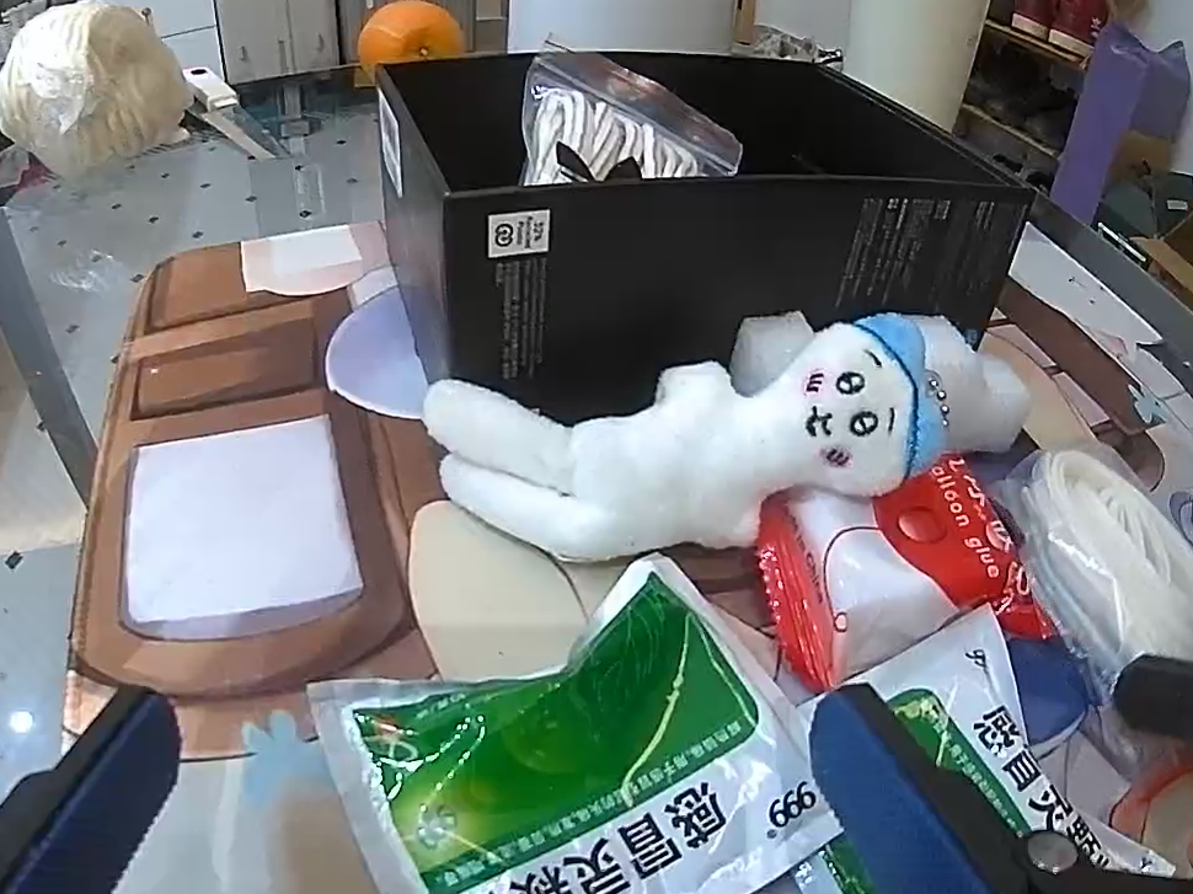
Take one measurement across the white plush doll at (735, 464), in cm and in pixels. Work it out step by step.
Actual size ~ 3.9 cm
Edges: (716, 363), (751, 541)
Size in pixels = sqrt((751 - 716)**2 + (541 - 363)**2) = 181 px
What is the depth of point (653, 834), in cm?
11.9
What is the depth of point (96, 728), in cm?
9.0
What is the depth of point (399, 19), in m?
0.382
